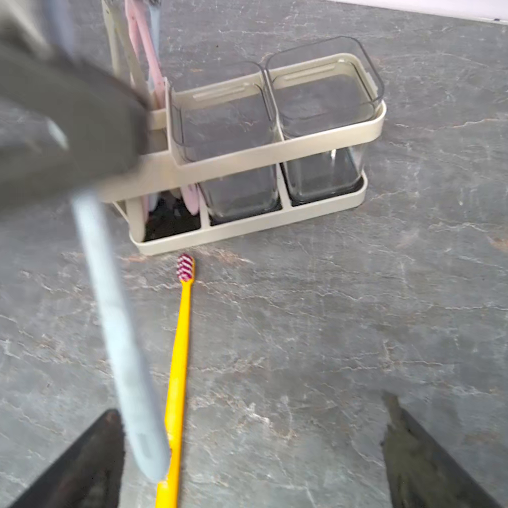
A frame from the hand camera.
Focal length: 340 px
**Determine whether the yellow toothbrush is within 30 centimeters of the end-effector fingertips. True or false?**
True.

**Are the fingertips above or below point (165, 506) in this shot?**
Above.

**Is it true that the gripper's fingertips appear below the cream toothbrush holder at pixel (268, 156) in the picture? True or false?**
True.

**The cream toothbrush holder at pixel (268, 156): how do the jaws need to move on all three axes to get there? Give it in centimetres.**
Right by 1.0 centimeters; up by 2.9 centimeters; forward by 18.6 centimeters.

